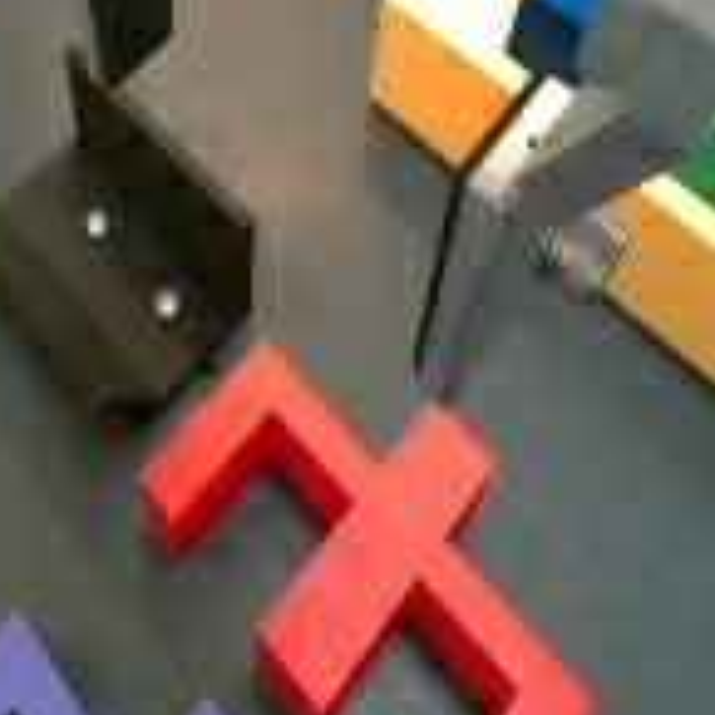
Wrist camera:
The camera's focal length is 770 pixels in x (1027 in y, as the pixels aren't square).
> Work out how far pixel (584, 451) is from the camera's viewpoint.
Approximately 35.1 centimeters
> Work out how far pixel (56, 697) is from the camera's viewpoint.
Approximately 24.5 centimeters
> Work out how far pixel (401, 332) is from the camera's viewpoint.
Approximately 36.4 centimeters
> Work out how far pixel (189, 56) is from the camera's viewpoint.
Approximately 42.5 centimeters
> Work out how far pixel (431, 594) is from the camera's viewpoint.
Approximately 28.4 centimeters
